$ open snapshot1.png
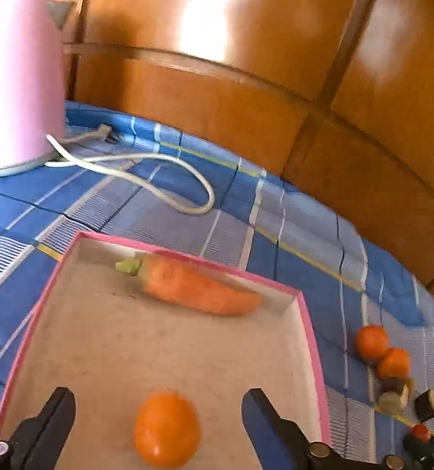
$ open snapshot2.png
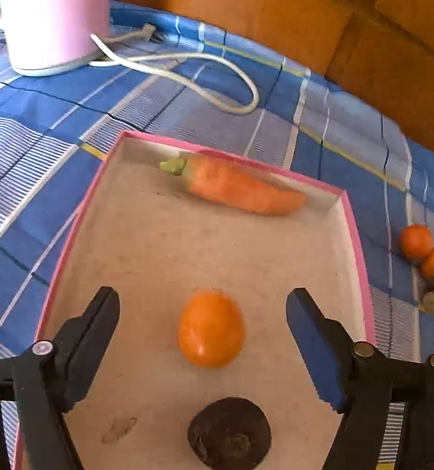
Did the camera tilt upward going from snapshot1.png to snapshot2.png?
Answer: No
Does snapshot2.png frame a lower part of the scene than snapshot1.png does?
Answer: Yes
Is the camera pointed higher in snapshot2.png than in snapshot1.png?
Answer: No
